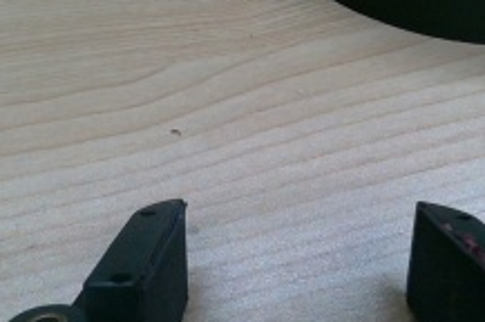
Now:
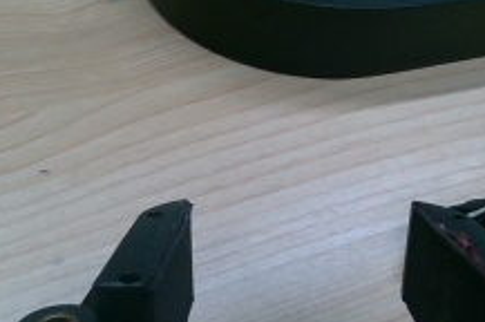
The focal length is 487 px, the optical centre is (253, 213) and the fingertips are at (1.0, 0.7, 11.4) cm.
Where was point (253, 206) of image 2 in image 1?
[415, 183]
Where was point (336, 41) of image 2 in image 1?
out of view
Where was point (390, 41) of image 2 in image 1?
out of view
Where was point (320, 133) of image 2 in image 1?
out of view
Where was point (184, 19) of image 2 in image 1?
out of view
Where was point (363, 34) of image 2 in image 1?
out of view
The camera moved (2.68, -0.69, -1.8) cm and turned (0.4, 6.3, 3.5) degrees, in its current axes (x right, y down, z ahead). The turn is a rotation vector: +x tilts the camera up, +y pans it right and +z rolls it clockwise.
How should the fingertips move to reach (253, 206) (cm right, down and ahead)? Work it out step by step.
Match in image 1: (415, 183)
Lens distortion: small
Without the rotation = (415, 183) rotated by (-0.4, -6.3, -3.5) degrees = (355, 179)
Shift in x = 355 - 253 = 102 px
Pixels from centre = 355 - 253 = 102 px
Depth = (focal length * move right - pixels from centre * move ahead) / shift = (487 * 2.68 - 102 * (-1.8)) / 102 = (1305.16 - (-183.6)) / 102 = 1488.76 / 102 = 14.6 cm
Right of the camera = (x - centre x) * depth / focal length = (253 - 253) * 14.6 / 487 = 0.0 cm
Down from the camera = (y - centre y) * depth / focal length = (206 - 213) * 14.6 / 487 = -0.2 cm
Offset = (right, down, depth) - fingertips = (0.0, -0.2, 14.6) - (1.0, 0.7, 11.4) = (-1.0, -0.9, 3.2) cm
Is that point where the fingertips would close? no
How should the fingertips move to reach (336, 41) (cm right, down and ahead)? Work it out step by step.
Match in image 1: out of view, so can't triangulate
Depth: about 16.1 cm
Right of the camera = (x - centre x) * depth / focal length = (336 - 253) * 16.1 / 487 = 2.7 cm
Down from the camera = (y - centre y) * depth / focal length = (41 - 213) * 16.1 / 487 = -5.7 cm
Offset = (right, down, depth) - fingertips = (2.7, -5.7, 16.1) - (1.0, 0.7, 11.4) = (1.7, -6.4, 4.7) cm
Is that point where the fingertips would close? no
